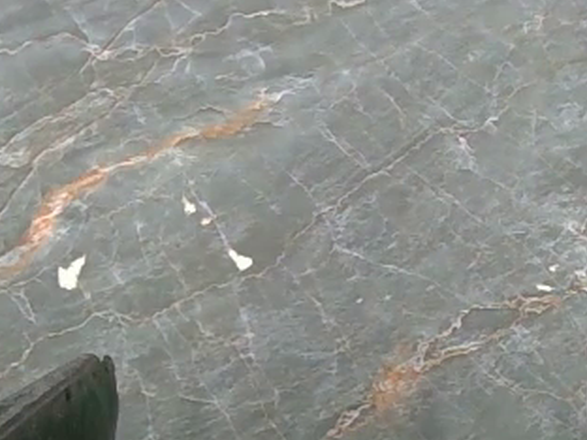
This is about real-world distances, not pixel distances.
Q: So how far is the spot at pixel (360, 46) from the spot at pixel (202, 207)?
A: 8.0 centimeters
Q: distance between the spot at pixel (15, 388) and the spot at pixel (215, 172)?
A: 8.4 centimeters
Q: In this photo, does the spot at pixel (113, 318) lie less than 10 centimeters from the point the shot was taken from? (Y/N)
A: N
